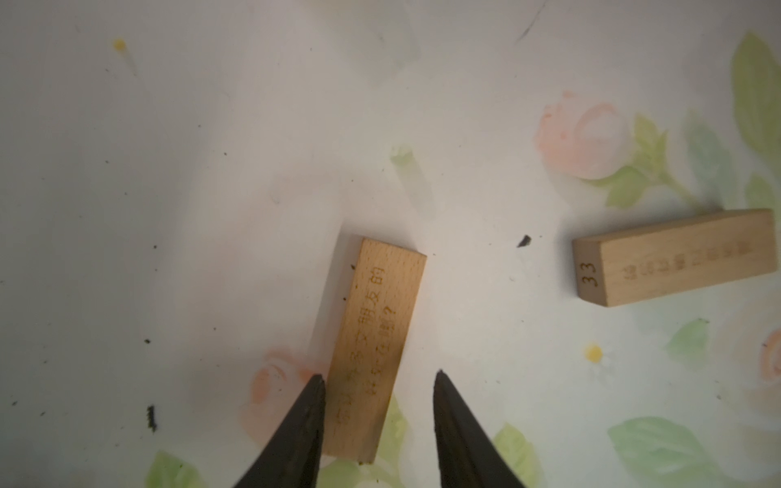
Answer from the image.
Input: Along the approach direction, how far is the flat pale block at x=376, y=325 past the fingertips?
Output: 13 mm.
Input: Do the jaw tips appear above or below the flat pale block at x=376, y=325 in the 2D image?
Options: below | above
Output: below
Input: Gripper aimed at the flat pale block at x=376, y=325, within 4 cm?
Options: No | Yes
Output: Yes
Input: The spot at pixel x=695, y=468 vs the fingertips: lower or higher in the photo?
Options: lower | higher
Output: lower
